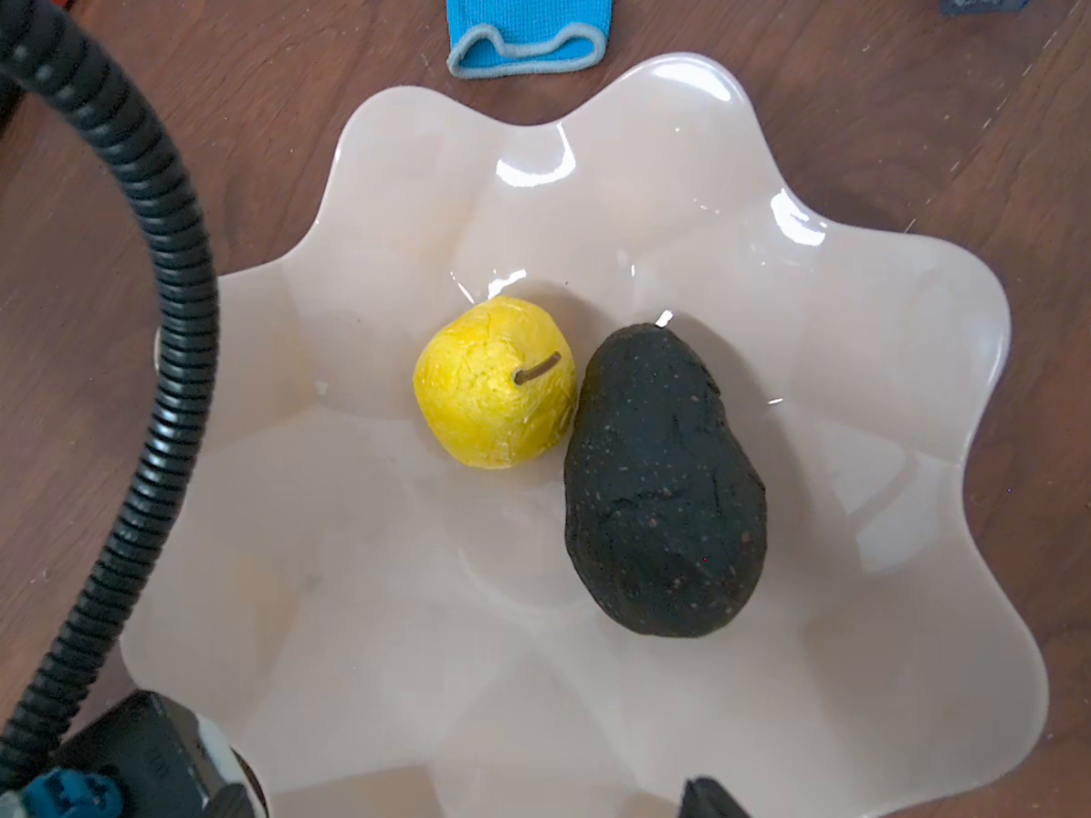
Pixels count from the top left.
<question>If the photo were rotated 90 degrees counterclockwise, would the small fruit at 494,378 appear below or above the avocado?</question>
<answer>below</answer>
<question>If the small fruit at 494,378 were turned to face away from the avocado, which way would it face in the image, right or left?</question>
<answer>left</answer>
